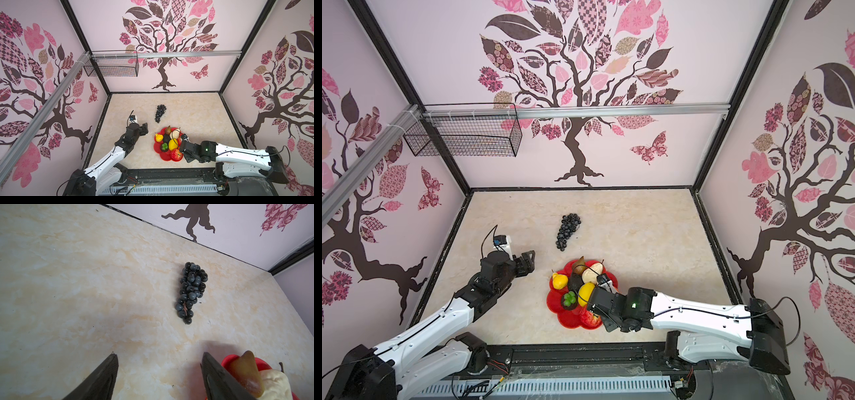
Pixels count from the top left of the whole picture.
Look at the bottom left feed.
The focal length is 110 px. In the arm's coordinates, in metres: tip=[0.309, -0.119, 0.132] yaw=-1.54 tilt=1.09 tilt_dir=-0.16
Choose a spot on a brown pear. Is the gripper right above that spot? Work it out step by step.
Brown pear: pixel (246, 370)
Where the gripper would land: (134, 367)
Gap right in the picture ≈ 0.181 m
Gap up in the picture ≈ -0.005 m
Picture right, in the arm's axes = (cos(yaw), sin(yaw)) = (cos(-1.54), sin(-1.54)) = (0.031, -1.000)
Picture up, in the arm's axes = (-sin(yaw), cos(yaw)) = (1.000, 0.031)
Move = gap right * picture right + gap up * picture up = 0.181 * (0.031, -1.000) + (-0.005) * (1.000, 0.031) = (0.001, -0.181) m
Goal = tip + move = (0.309, -0.119) + (0.001, -0.181) = (0.310, -0.300) m
Distance to move = sqrt(0.001^2 + (-0.181)^2) = 0.181 m
Lined up (within 0.02 m)? 0.181 >= 0.02, so no
